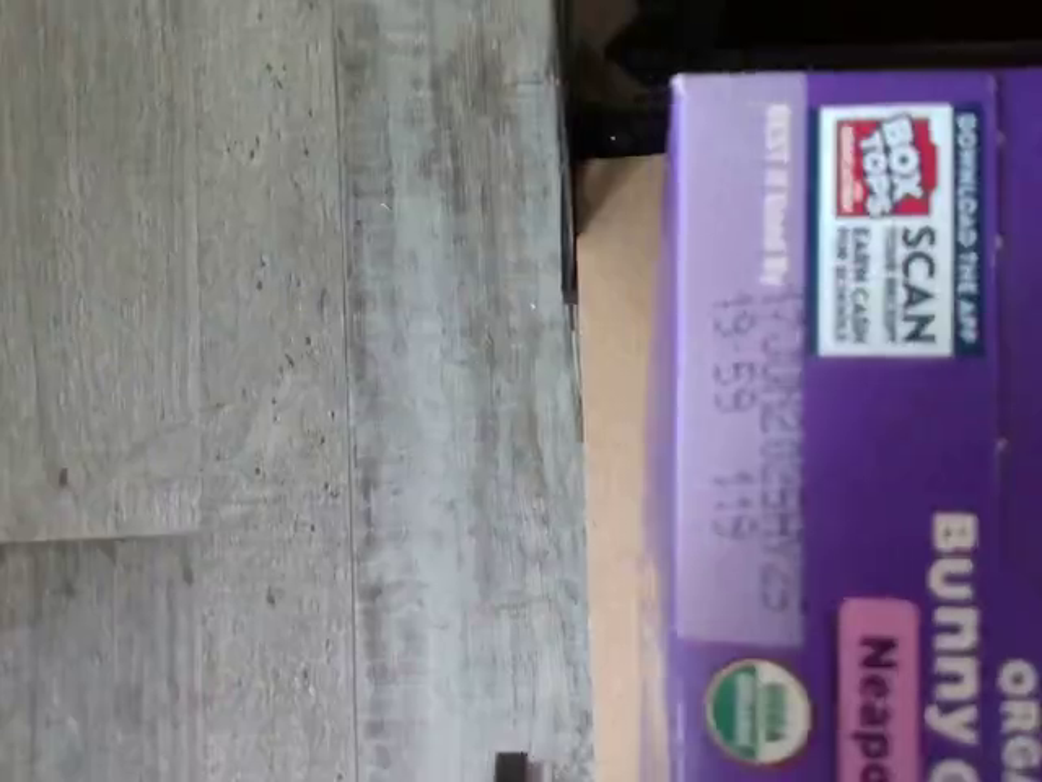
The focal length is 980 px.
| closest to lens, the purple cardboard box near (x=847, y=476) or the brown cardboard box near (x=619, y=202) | the purple cardboard box |
